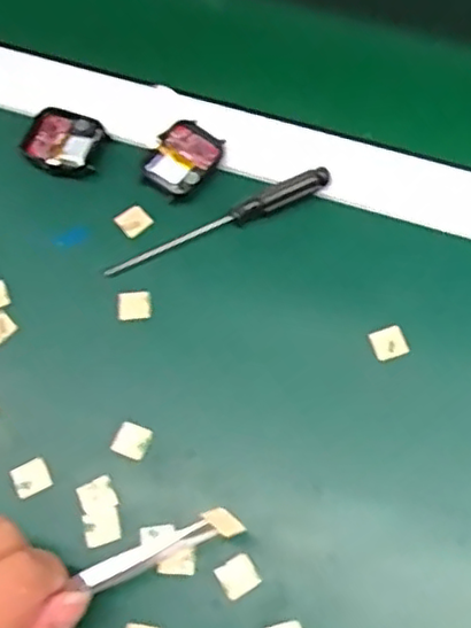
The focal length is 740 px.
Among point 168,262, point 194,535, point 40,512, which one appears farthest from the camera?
point 168,262

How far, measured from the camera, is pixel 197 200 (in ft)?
1.380

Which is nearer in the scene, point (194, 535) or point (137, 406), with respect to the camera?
point (194, 535)

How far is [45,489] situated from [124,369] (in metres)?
0.069

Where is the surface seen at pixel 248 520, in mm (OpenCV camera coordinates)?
(7, 99, 362)

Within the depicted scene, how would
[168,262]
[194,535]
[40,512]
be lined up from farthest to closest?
[168,262]
[40,512]
[194,535]

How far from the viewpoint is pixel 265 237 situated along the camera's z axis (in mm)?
409

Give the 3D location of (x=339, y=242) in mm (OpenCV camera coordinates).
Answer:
(58, -40, 405)

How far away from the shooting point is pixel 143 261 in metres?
0.412

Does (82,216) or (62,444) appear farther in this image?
(82,216)

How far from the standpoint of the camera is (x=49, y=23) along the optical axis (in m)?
0.937

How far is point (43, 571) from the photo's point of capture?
32.0 cm

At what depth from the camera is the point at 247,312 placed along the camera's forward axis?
1.311 feet

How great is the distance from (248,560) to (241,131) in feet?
0.781

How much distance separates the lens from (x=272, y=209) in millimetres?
410

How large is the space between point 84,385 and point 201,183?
0.424 feet

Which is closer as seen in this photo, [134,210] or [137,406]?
[137,406]

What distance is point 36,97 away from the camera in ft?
1.504

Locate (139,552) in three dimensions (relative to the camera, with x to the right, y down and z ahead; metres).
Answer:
(-0.041, 0.103, 0.331)

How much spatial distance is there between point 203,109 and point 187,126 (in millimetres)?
20

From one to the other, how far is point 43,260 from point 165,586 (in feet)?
0.610

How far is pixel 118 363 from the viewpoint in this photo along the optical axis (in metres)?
0.397

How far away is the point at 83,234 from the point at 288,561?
0.207 m
